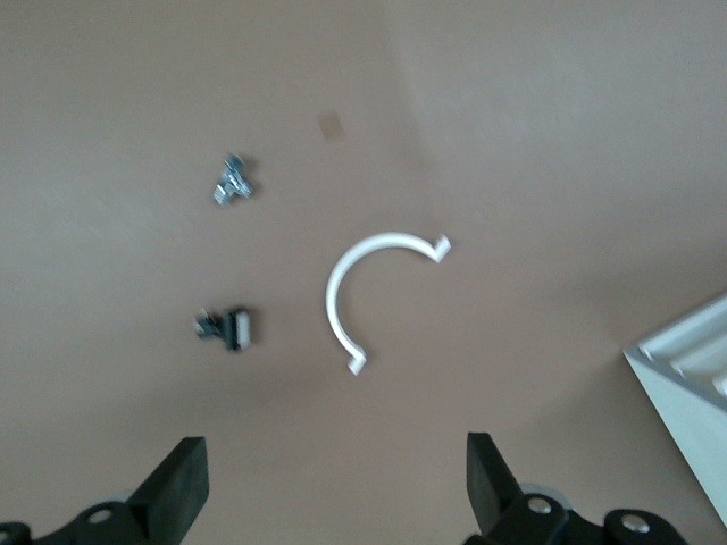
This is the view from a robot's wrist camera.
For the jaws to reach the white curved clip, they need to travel 28 mm to the right, 73 mm up and 371 mm forward.
